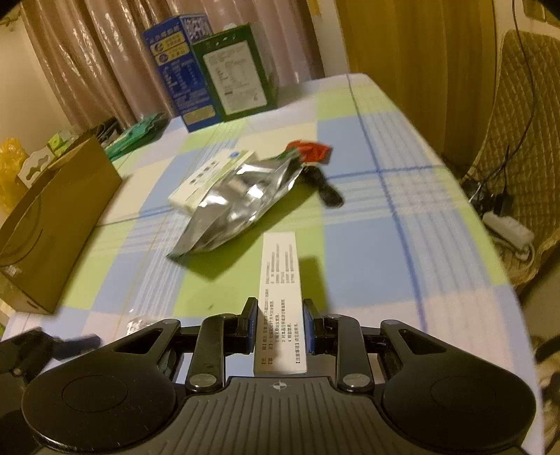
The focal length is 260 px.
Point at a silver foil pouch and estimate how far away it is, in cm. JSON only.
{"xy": [240, 198], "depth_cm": 27.2}
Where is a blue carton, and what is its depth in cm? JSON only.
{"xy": [170, 40], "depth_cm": 37.4}
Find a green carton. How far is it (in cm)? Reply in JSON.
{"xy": [236, 62], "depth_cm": 42.0}
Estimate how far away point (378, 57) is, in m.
0.519
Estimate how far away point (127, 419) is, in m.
0.039
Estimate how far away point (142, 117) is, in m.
1.409
